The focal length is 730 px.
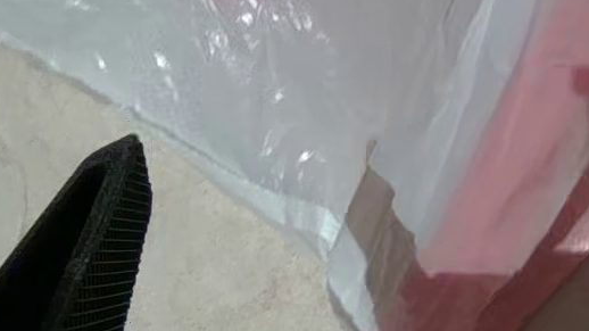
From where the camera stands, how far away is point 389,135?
0.677 ft

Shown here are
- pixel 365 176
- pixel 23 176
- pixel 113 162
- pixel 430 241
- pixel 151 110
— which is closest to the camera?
pixel 113 162

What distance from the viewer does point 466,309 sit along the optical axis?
19.6 centimetres

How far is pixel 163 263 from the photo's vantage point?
284 mm

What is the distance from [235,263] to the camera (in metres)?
0.27

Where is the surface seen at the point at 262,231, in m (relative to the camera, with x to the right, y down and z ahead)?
(-0.012, 0.024, 0.267)

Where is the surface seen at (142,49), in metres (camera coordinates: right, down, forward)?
(-0.051, -0.039, 0.252)

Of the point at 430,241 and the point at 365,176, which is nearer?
the point at 430,241

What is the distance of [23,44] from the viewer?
0.28 m

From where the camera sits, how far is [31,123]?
12.48 inches

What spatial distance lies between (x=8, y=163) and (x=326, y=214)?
6.37 inches

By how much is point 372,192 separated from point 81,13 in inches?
4.75

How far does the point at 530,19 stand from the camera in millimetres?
140

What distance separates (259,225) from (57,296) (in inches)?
6.99

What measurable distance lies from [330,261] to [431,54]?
78 millimetres

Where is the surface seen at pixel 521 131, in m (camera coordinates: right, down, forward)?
(0.050, -0.007, 0.157)

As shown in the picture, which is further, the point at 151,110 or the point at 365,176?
the point at 151,110

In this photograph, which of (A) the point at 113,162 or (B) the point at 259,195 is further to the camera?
(B) the point at 259,195

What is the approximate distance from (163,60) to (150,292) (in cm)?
9.2

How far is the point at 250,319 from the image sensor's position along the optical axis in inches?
10.46

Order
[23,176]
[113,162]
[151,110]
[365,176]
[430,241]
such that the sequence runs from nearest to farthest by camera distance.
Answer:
[113,162] < [430,241] < [365,176] < [151,110] < [23,176]

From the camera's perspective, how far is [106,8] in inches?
9.88

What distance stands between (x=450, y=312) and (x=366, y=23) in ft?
0.27
